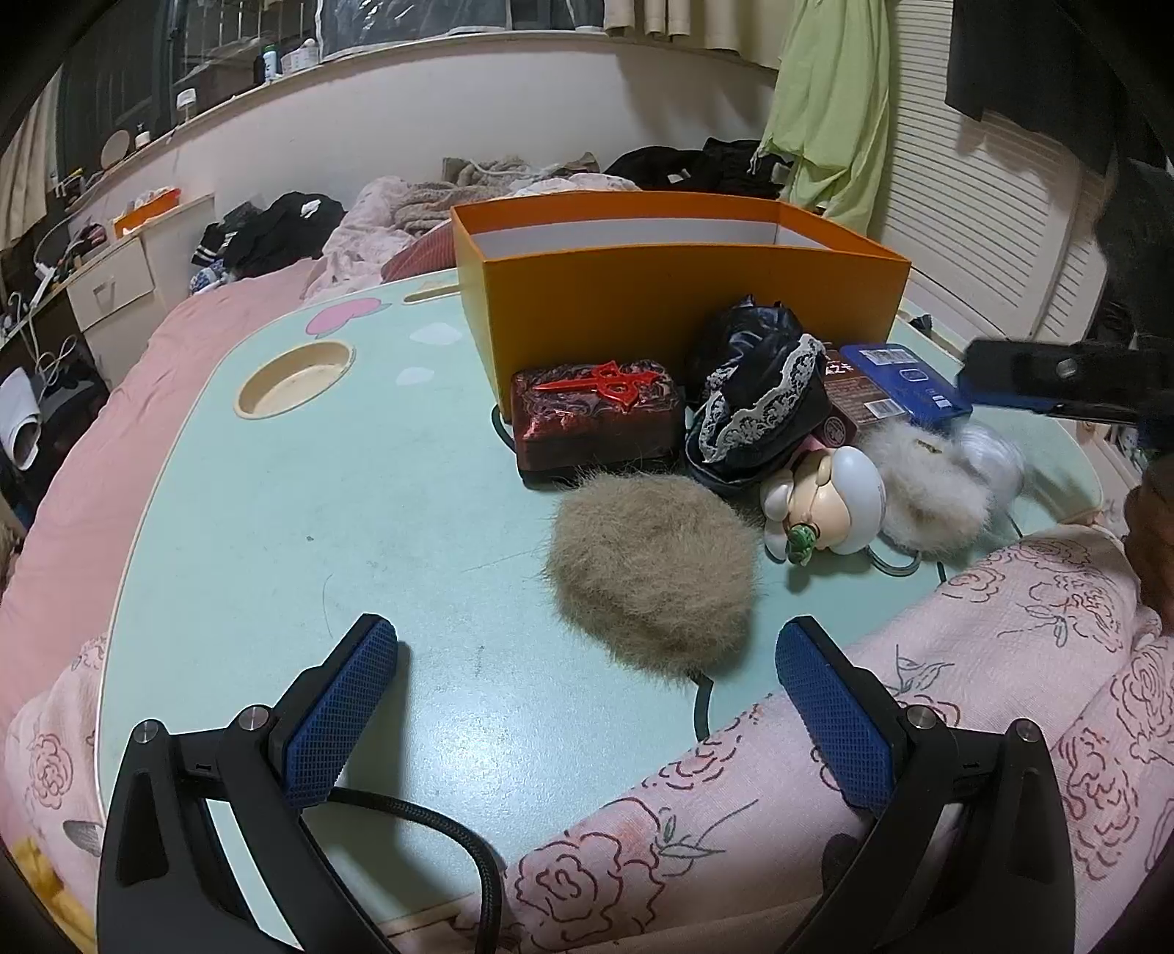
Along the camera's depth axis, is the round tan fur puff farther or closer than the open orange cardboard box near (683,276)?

closer

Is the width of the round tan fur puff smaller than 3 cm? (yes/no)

No.

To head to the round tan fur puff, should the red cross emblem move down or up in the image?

down

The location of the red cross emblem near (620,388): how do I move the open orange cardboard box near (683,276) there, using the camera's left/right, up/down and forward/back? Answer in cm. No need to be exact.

3 to the left / 5 down / 1 back

